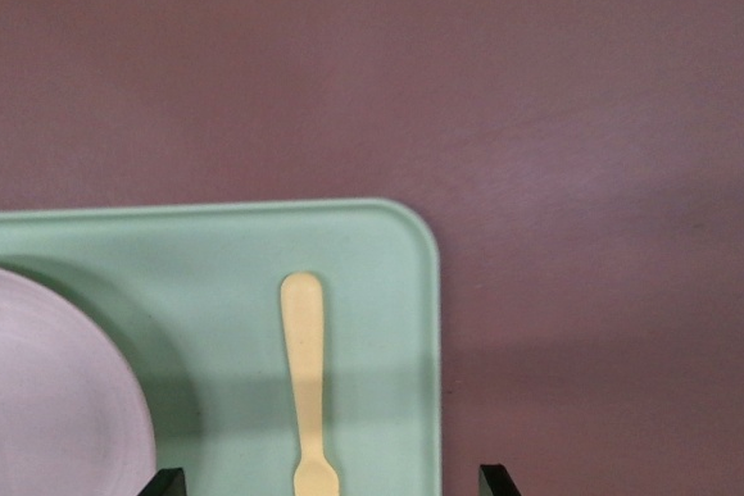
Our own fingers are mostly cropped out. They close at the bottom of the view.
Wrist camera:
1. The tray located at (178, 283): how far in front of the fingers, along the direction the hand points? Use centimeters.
About 10.4 cm along the axis.
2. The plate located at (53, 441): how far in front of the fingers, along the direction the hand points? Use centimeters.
About 10.3 cm along the axis.
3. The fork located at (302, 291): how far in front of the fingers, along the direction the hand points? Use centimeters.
About 10.3 cm along the axis.
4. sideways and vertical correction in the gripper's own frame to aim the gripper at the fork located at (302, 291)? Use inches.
Go 0.9 in left and 1.9 in up.
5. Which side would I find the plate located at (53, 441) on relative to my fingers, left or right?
Hmm, left.
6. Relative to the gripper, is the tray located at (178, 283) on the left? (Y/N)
Y
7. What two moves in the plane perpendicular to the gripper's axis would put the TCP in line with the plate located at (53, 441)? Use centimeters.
You'd move 15.9 cm left and 3.3 cm down.
